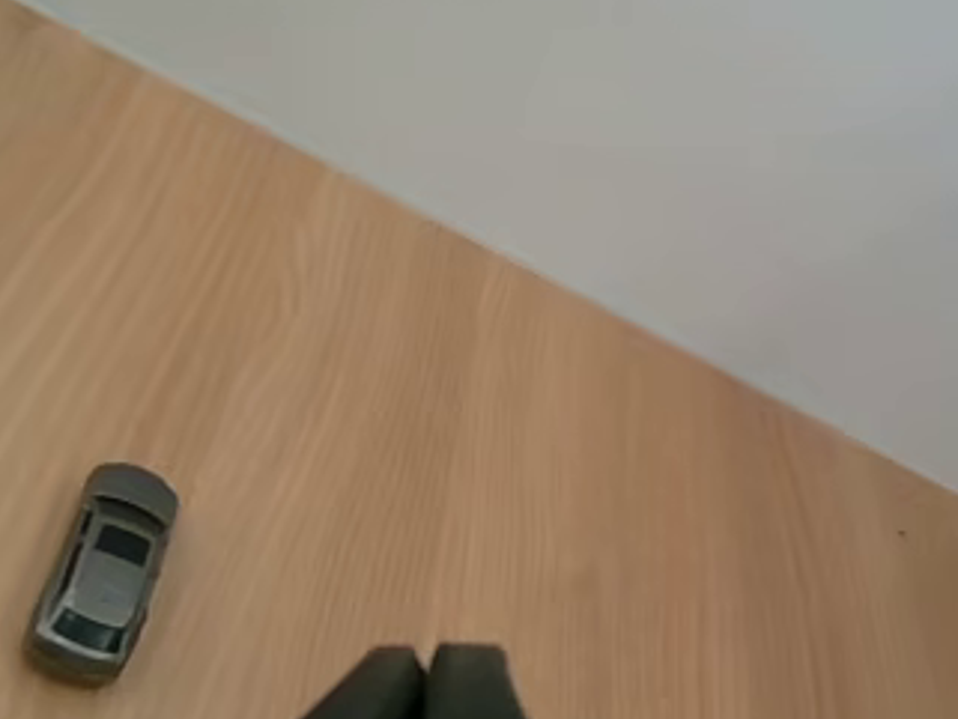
the small dark grey toy car at (91, 616) width across: 25 millimetres
